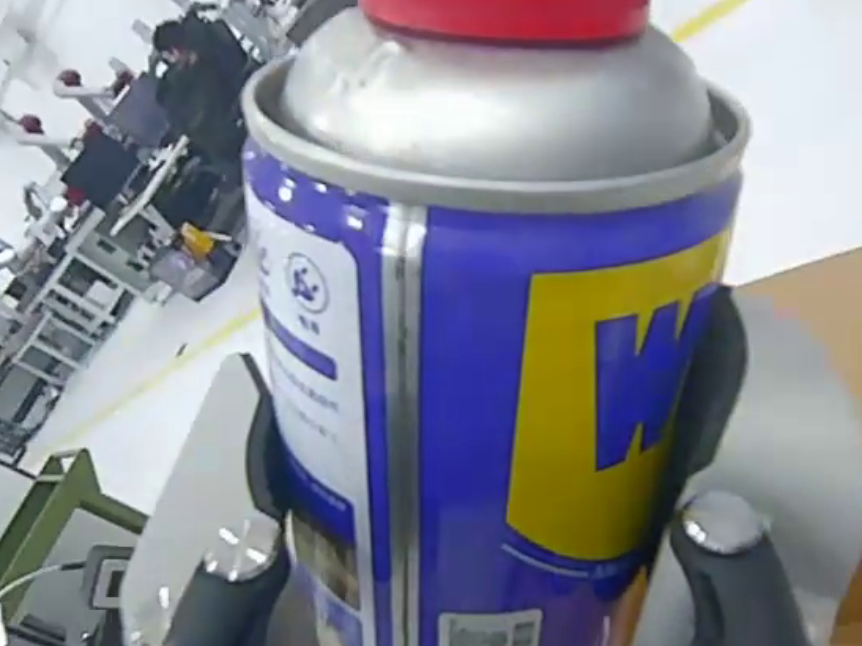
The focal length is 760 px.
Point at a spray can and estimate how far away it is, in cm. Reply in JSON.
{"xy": [490, 178], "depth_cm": 7.3}
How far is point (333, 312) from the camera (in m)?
0.081
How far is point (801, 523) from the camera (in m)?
0.086
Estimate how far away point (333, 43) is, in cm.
8.2
